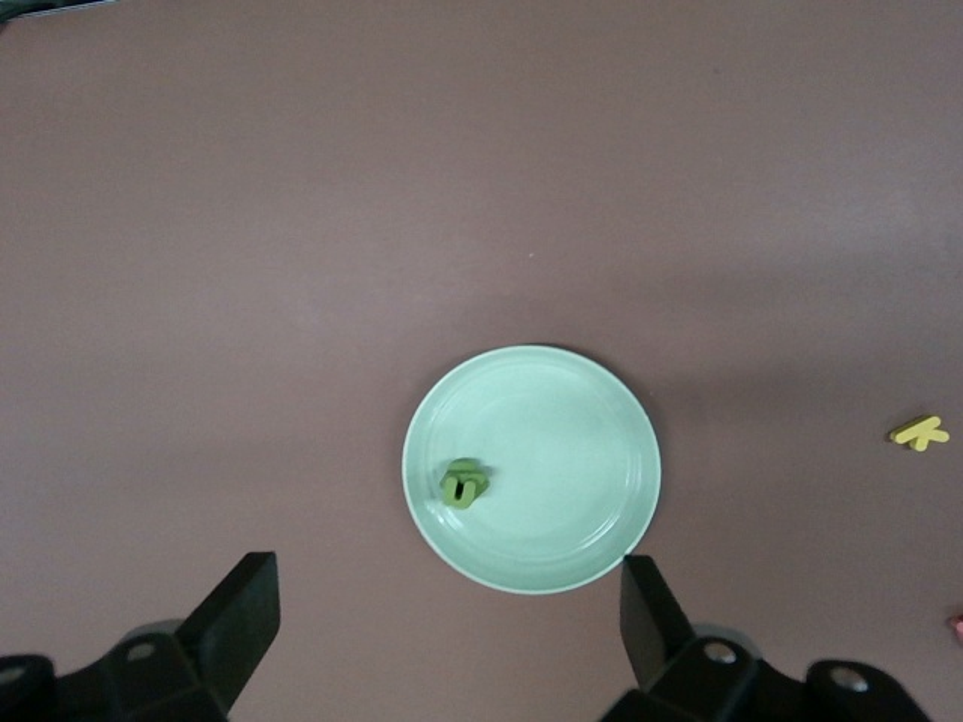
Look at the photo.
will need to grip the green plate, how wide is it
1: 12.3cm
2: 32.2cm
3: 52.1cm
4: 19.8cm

4

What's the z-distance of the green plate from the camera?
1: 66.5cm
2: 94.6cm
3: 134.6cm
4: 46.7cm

4

